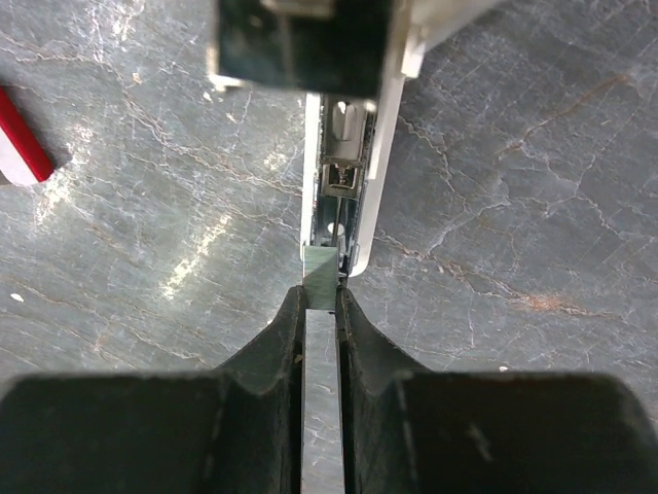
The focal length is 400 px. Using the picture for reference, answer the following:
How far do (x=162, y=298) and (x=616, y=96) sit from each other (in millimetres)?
221

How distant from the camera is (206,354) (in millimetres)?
254

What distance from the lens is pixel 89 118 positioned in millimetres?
155

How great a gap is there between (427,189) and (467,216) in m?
0.021

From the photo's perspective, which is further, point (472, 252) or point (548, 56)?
point (472, 252)

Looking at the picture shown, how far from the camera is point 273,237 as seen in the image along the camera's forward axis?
0.598ft

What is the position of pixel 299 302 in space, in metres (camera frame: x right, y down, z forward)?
(-0.009, 0.017, 0.127)

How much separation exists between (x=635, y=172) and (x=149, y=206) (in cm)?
19.3

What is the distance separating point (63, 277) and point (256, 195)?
0.135 m

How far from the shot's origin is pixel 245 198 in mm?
170

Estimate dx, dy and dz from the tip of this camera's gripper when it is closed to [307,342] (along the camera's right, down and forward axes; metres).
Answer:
(-0.009, 0.036, 0.082)

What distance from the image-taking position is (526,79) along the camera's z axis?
0.125 m

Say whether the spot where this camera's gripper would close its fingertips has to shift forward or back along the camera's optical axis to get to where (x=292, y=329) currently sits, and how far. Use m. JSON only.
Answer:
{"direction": "back", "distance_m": 0.047}

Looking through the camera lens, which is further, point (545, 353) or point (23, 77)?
point (545, 353)

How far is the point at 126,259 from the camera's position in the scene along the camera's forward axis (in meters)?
0.206

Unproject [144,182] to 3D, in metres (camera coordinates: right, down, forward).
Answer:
(-0.079, -0.028, 0.172)

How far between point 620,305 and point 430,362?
0.097m

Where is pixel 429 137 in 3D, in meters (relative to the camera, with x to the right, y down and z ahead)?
(0.036, -0.039, 0.142)

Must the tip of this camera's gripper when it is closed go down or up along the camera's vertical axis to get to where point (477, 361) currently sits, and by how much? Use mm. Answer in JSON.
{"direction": "down", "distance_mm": 45}

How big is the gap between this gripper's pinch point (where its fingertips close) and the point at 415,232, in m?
0.051

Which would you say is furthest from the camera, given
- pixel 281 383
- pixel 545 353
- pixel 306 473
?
pixel 306 473

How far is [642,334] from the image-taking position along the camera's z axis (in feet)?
0.628

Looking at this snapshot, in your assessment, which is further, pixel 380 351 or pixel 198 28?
pixel 198 28

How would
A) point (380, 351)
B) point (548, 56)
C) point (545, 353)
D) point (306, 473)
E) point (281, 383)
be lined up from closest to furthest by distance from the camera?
1. point (281, 383)
2. point (380, 351)
3. point (548, 56)
4. point (545, 353)
5. point (306, 473)

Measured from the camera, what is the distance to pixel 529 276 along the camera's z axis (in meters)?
0.177

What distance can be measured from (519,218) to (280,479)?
0.439 ft

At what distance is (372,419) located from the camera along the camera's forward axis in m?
0.048
